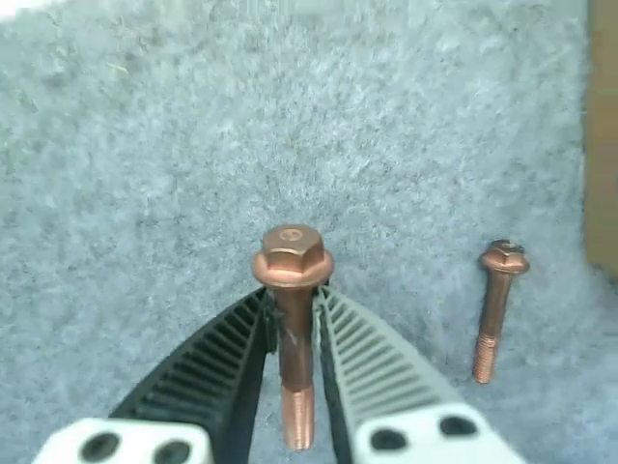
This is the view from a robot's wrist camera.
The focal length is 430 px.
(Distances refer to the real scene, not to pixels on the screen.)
[request] Give me the direct distance from pixel <210, 404> to pixel <498, 55>. Roughly is fine.
[reply] ~6 inches
[request] For this image, determine the depth of the copper bolt @ <293, 329>. Roughly is fine.
[reply] ~5 inches
[request] Checking: how far is pixel <486, 69> from the copper bolt @ <293, 329>? Roughly is fine.
[reply] ~5 inches
[request] depth of pixel <481, 160>
Roughly is fine.
[reply] ~7 inches
[request] Along the viewing direction, how far away is pixel <498, 55>? Roughly is fine.
[reply] ~7 inches
[request] How far into the scene is pixel <210, 404>, counting from the camera? Roughly is fine.
[reply] ~3 inches
[request] Camera distance of pixel <266, 14>? Roughly is fine.
[reply] ~7 inches
[request] Would you say pixel <486, 69> sits under 20 inches away from the camera?
[reply] yep
